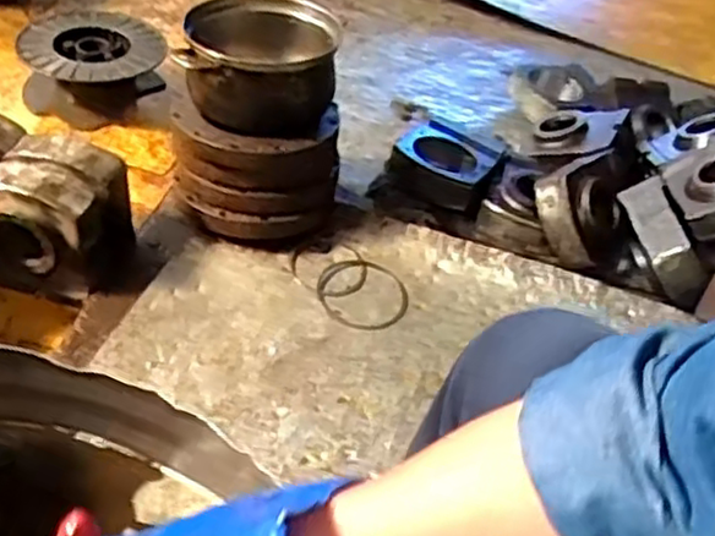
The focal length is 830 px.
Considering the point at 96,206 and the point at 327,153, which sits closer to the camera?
the point at 96,206

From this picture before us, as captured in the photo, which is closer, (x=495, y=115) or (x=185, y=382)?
(x=185, y=382)

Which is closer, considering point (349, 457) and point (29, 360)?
point (29, 360)

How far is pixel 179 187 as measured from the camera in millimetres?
1262

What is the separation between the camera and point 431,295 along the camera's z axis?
125.0 cm

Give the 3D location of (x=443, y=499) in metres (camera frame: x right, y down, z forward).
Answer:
(0.040, 0.107, 0.379)

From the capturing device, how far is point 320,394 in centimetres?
109.6

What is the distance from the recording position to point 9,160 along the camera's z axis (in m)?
1.117

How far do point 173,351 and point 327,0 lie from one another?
1.071 m

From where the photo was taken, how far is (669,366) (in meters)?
0.348

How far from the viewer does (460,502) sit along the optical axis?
377 mm

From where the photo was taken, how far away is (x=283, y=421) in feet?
3.439

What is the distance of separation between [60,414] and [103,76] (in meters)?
0.944

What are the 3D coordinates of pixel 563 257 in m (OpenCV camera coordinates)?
(0.335, -0.016, 1.344)

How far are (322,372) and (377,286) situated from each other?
184mm

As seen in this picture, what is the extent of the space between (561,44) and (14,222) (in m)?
1.255

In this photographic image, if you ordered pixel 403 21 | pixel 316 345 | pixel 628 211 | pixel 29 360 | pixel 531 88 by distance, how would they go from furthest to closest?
pixel 403 21
pixel 531 88
pixel 628 211
pixel 316 345
pixel 29 360

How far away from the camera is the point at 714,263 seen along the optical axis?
1.282 m

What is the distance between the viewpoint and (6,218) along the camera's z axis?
1080 mm

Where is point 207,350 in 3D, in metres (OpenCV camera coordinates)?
(-0.200, 0.111, 1.105)

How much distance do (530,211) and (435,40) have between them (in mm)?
631

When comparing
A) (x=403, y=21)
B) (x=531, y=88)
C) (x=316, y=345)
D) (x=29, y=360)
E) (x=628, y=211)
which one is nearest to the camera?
(x=29, y=360)

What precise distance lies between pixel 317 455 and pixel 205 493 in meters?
0.414
